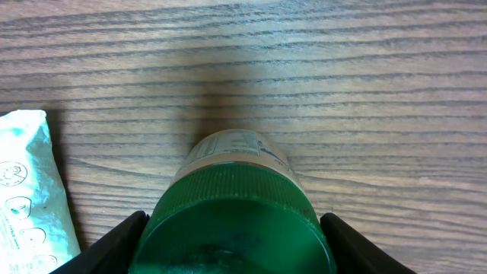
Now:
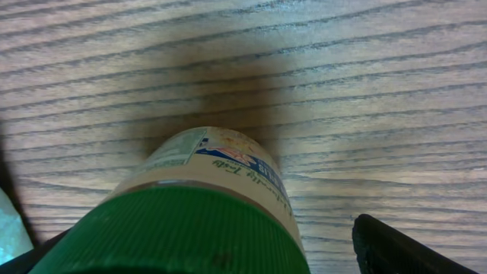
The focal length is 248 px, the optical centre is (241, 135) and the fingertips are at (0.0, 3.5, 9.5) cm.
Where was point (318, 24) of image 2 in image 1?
[320, 63]
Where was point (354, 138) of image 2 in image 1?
[339, 147]
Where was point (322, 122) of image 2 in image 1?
[316, 134]
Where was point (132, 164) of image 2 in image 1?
[166, 154]
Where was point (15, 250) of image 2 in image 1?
[62, 217]
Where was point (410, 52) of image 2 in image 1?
[382, 89]
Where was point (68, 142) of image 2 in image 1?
[117, 132]
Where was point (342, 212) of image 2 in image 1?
[325, 204]
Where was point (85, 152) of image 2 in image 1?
[129, 141]
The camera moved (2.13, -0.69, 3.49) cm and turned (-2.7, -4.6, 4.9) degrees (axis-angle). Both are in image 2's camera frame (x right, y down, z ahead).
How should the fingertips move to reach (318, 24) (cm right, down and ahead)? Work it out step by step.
In image 1: (320, 63)
Lens distortion: small
Without the rotation = (320, 63) rotated by (2.7, 4.6, -4.9) degrees = (337, 40)
Disparity in x = 337 - 318 = 19 px
Pixels from centre = 337 - 241 = 96 px
Depth = (focal length × move right - pixels from centre × move ahead) / disparity = (248 × 2.13 - 96 × 3.49) / 19 = (528.24 - 335.04) / 19 = 193.2 / 19 = 10.2 cm
Right of the camera = (x - centre x) × depth / focal length = (318 - 241) × 10.2 / 248 = 3.2 cm
Down from the camera = (y - centre y) × depth / focal length = (24 - 135) × 10.2 / 248 = -4.6 cm
Offset = (right, down, depth) - fingertips = (3.2, -4.6, 10.2) - (0.0, 3.5, 9.5) = (3.2, -8.1, 0.7) cm
Would the fingertips close on that exact spot? no
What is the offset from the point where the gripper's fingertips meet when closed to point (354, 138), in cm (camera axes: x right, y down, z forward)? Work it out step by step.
In image 1: (339, 147)
Lens distortion: small
Without the rotation = (339, 147) rotated by (2.7, 4.6, -4.9) degrees = (363, 126)
Disparity in y = 126 - 138 = -12 px
Pixels from centre = 126 - 135 = -9 px
Depth = (focal length × move down - pixels from centre × move ahead) / disparity = (248 × (-0.69) - (-9) × 3.49) / (-12) = (-171.12 - (-31.41)) / (-12) = -139.71 / (-12) = 11.6 cm
Right of the camera = (x - centre x) × depth / focal length = (354 - 241) × 11.6 / 248 = 5.3 cm
Down from the camera = (y - centre y) × depth / focal length = (138 - 135) × 11.6 / 248 = 0.1 cm
Offset = (right, down, depth) - fingertips = (5.3, 0.1, 11.6) - (0.0, 3.5, 9.5) = (5.3, -3.4, 2.1) cm
Would the fingertips close on that exact spot? no
